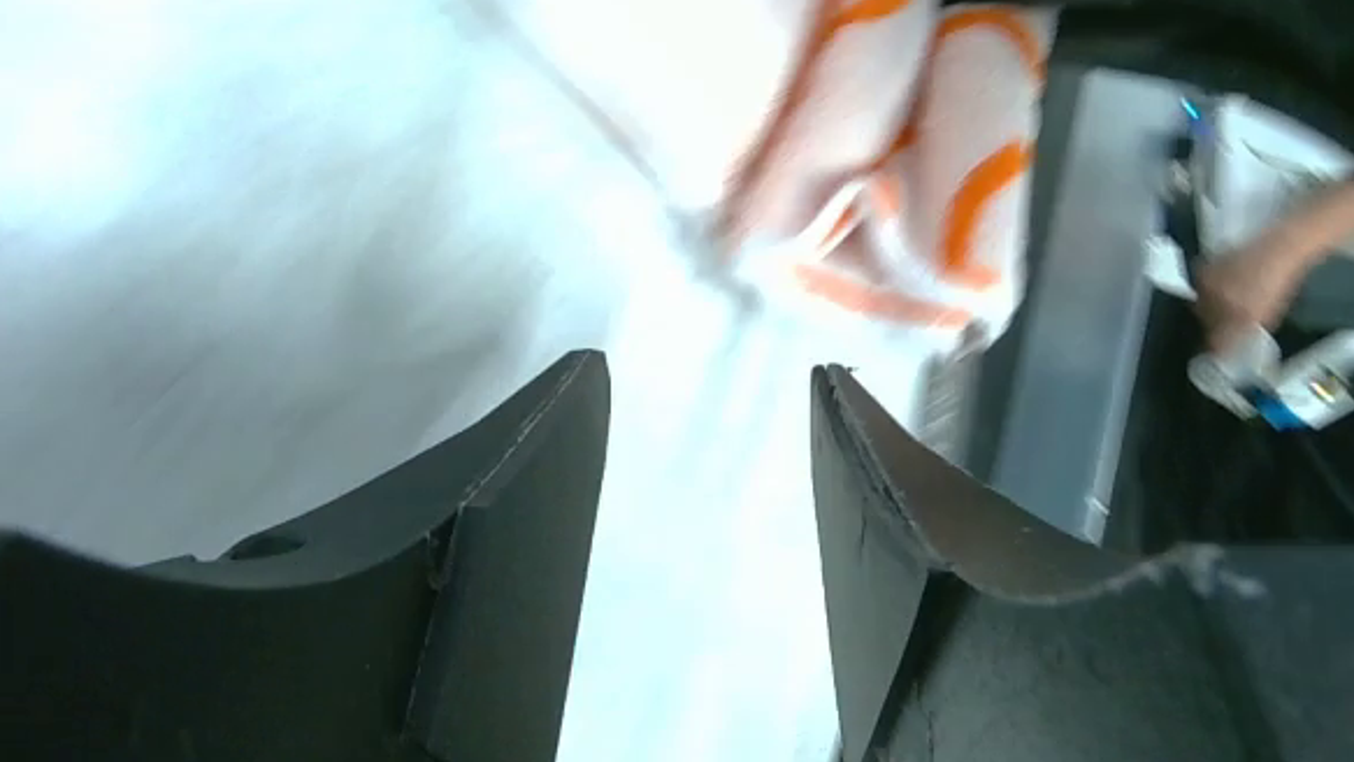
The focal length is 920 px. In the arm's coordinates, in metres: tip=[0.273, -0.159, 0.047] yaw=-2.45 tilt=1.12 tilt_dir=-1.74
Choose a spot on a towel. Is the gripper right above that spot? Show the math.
Towel: at (892, 59)
Spot straight below the gripper: (547, 340)
Offset right in the picture ≈ 0.086 m
Offset up in the picture ≈ 0.049 m
Picture right, in the arm's axes = (cos(yaw), sin(yaw)) = (cos(-2.45), sin(-2.45)) = (-0.770, -0.638)
Picture up, in the arm's axes = (-sin(yaw), cos(yaw)) = (0.638, -0.770)
Move = offset right * picture right + offset up * picture up = 0.086 * (-0.770, -0.638) + 0.049 * (0.638, -0.770) = (-0.035, -0.093) m
Goal = tip + move = (0.273, -0.159) + (-0.035, -0.093) = (0.238, -0.252) m
Length of the move = sqrt((-0.035)^2 + (-0.093)^2) = 0.099 m
Lined up (within 0.02 m)? 0.099 >= 0.02, so no
